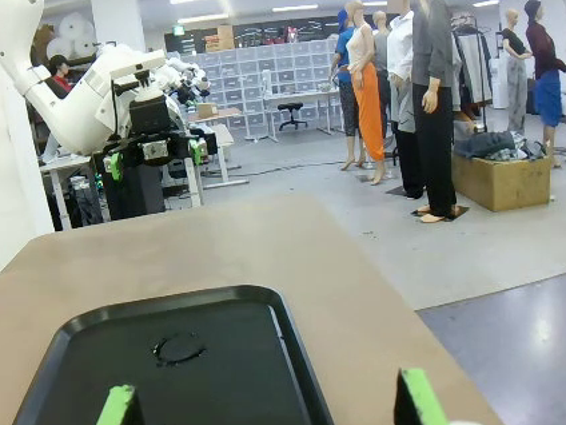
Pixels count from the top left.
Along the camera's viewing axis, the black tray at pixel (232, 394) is 37.2 centimetres out.
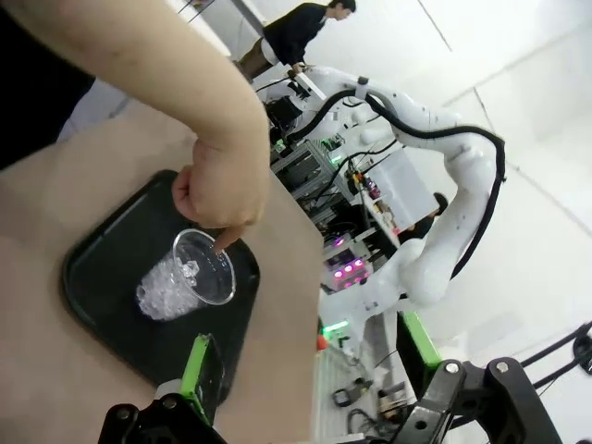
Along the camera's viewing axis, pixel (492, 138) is 65.6 centimetres out.
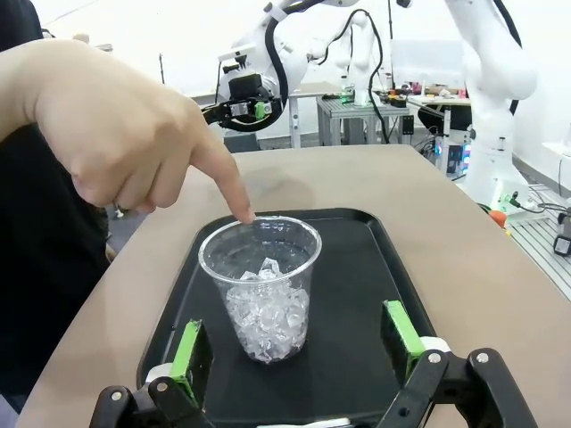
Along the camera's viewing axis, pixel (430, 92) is 216.3 centimetres out.
